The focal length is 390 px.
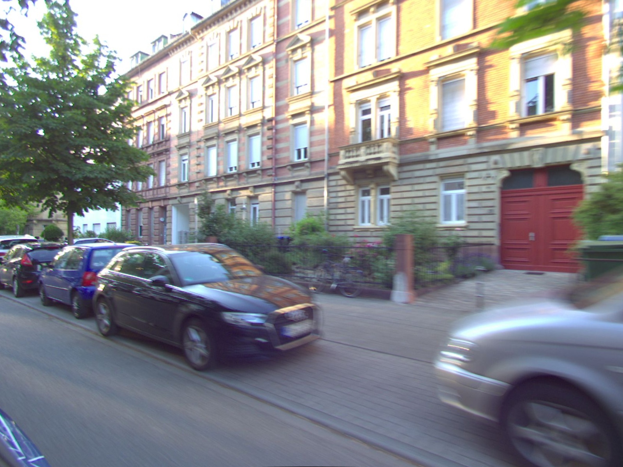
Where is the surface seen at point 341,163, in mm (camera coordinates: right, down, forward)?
(1339, -3077, 17546)

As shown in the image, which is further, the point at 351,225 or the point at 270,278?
the point at 351,225

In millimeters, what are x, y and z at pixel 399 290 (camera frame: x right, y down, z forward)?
(1974, 1233, 8713)

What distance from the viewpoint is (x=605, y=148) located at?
11.8 m

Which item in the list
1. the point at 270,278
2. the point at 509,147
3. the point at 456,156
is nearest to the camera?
the point at 270,278

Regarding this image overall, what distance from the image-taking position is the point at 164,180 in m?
30.3

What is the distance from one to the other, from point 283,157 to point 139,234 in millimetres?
18351

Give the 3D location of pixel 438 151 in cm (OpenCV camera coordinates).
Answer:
(502, -314, 1535)

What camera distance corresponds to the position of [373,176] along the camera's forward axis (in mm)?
17276

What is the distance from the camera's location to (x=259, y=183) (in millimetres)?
22299

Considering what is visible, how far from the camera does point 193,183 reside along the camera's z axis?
2711cm

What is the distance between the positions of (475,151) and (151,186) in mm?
25719

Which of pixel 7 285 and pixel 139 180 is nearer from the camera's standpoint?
pixel 7 285

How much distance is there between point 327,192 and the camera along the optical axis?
19076 millimetres

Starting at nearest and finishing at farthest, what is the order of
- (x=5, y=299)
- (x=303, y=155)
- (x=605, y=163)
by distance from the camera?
(x=5, y=299), (x=605, y=163), (x=303, y=155)

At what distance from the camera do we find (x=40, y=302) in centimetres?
915

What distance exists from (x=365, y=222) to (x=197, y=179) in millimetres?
13804

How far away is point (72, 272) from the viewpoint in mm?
7797

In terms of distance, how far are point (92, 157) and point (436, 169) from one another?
1308 cm

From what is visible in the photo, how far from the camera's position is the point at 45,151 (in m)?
13.4

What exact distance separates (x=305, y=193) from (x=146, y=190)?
58.0 ft

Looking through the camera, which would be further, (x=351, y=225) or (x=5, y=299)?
(x=351, y=225)

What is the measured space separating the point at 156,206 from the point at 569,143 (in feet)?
89.8
